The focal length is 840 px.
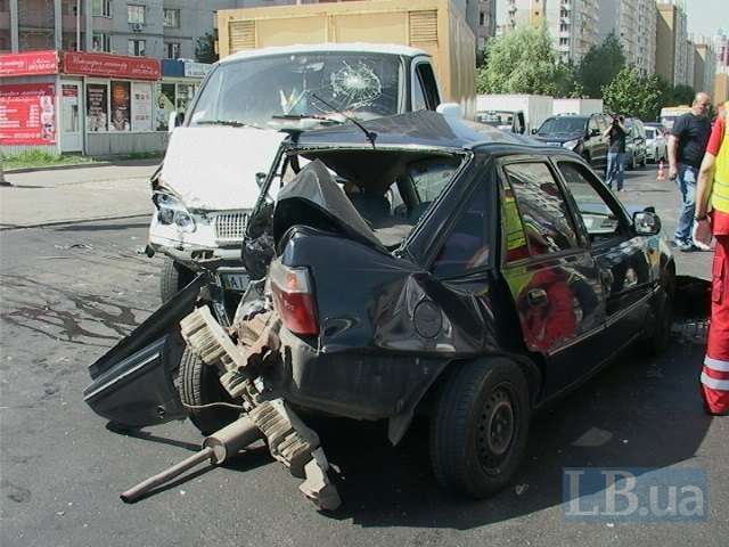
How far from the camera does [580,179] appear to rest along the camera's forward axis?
5203mm

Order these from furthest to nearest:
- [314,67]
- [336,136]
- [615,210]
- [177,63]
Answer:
[177,63] → [314,67] → [615,210] → [336,136]

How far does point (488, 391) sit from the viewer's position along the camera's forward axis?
12.3 ft

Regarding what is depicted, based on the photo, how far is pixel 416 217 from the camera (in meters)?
4.34

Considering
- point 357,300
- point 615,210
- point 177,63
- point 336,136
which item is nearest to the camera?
point 357,300

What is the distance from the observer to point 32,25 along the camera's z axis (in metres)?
62.8

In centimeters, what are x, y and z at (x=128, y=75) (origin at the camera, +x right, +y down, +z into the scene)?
(-842, -704, 3006)

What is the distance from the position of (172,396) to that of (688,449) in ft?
8.85

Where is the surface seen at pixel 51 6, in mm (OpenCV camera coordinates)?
(-23432, -20017, 63219)

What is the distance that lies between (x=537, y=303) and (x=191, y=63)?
34239 mm

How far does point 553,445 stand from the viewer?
4.48 m

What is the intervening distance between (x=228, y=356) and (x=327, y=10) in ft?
23.6

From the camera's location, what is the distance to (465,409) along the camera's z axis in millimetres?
3643

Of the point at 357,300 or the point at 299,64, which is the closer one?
the point at 357,300

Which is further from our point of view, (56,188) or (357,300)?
(56,188)

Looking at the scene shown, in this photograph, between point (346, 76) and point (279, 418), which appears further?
point (346, 76)

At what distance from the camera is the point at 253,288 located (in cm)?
427

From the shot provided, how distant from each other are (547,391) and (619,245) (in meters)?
1.38

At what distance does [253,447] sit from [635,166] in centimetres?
2740

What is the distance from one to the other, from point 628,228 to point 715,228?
639mm

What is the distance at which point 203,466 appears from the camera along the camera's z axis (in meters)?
4.28

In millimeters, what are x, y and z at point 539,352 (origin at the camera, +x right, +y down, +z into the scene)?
(861, 390, 4152)

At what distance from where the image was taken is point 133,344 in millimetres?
4746
